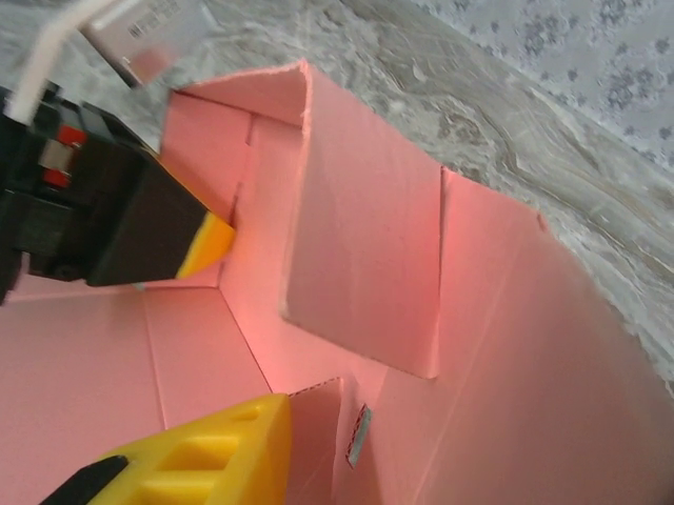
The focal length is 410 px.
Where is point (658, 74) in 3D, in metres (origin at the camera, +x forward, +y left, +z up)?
(0.408, -0.321, 0.179)

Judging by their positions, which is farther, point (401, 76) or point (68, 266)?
point (401, 76)

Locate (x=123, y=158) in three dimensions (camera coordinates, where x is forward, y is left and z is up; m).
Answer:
(0.159, 0.084, 0.037)

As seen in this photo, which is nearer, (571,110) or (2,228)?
(2,228)

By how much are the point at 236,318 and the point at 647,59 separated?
47.4 cm

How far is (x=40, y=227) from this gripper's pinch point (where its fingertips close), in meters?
0.11

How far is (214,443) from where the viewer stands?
71 mm

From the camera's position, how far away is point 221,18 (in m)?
0.48

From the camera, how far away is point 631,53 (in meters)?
0.42

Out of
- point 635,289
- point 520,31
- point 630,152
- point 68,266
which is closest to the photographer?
point 68,266

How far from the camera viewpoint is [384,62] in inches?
18.36

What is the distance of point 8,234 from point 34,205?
0.01 metres

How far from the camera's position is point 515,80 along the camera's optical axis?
18.79 inches

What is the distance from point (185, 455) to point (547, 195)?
1.272ft

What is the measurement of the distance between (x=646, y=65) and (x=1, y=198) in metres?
0.53

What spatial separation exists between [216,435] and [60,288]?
14.9 centimetres

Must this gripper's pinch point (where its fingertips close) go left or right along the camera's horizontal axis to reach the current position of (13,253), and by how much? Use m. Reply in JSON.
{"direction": "left", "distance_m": 0.105}

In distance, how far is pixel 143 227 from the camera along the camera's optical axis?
171 millimetres

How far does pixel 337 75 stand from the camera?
1.453 ft

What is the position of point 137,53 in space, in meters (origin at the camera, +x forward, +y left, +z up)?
(0.143, 0.070, 0.070)

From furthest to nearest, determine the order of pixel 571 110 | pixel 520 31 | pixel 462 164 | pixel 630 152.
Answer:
pixel 520 31 > pixel 571 110 > pixel 630 152 > pixel 462 164

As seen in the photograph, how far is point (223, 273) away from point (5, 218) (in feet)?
0.34

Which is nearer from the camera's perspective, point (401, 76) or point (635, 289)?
point (635, 289)

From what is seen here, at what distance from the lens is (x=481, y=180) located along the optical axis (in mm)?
378

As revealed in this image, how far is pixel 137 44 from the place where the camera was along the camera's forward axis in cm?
14.2

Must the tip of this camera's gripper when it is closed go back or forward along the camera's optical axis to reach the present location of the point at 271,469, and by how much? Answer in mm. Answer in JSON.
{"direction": "back", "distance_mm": 19}

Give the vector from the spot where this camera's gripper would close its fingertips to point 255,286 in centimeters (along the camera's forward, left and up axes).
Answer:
(9.9, 4.0, 2.0)
